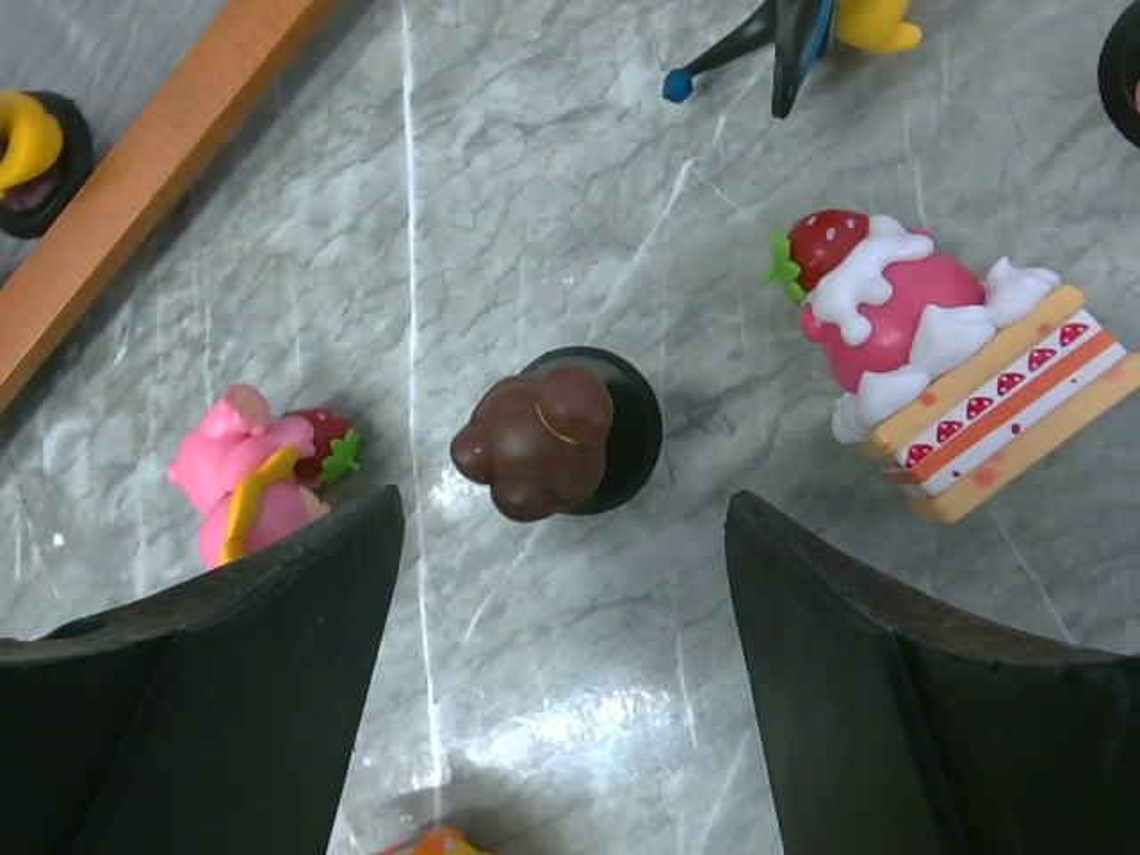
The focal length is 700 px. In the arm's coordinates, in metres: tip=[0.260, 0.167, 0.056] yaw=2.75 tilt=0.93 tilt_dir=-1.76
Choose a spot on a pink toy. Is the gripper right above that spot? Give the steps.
Pink toy: at (250, 471)
Spot straight below the gripper: (559, 510)
Error right in the picture ≈ -0.086 m
Error up in the picture ≈ 0.007 m
Picture right, in the arm's axes = (cos(yaw), sin(yaw)) = (cos(2.75), sin(2.75)) = (-0.924, 0.382)
Picture up, in the arm's axes = (-sin(yaw), cos(yaw)) = (-0.382, -0.924)
Move = error right · picture right + error up · picture up = -0.086 · (-0.924, 0.382) + 0.007 · (-0.382, -0.924) = (0.077, -0.039) m
Target = tip + move = (0.260, 0.167) + (0.077, -0.039) = (0.337, 0.128) m
Length of the move = √(0.077² + (-0.039)²) = 0.086 m
Lined up (within 0.02 m)? 0.086 ≥ 0.02, so no
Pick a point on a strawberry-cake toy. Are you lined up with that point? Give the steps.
Strawberry-cake toy: at (953, 374)
Spot straight below the gripper: (559, 510)
Error right in the picture ≈ 0.080 m
Error up in the picture ≈ 0.027 m
Picture right, in the arm's axes = (cos(yaw), sin(yaw)) = (cos(2.75), sin(2.75)) = (-0.924, 0.382)
Picture up, in the arm's axes = (-sin(yaw), cos(yaw)) = (-0.382, -0.924)
Move = error right · picture right + error up · picture up = 0.080 · (-0.924, 0.382) + 0.027 · (-0.382, -0.924) = (-0.084, 0.006) m
Target = tip + move = (0.260, 0.167) + (-0.084, 0.006) = (0.176, 0.173) m
Length of the move = √((-0.084)² + 0.006²) = 0.084 m
Lined up (within 0.02 m)? 0.084 ≥ 0.02, so no
